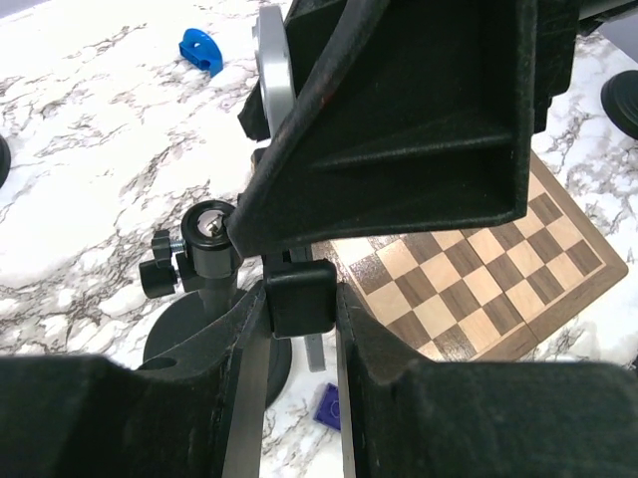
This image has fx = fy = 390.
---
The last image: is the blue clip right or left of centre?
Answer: Left
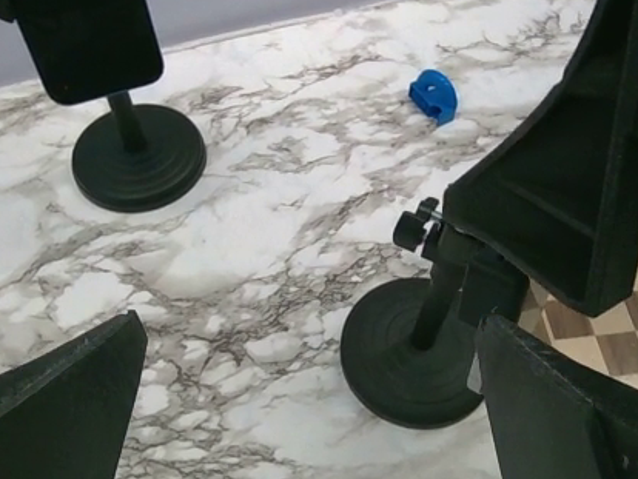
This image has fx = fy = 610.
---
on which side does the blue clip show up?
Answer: Right
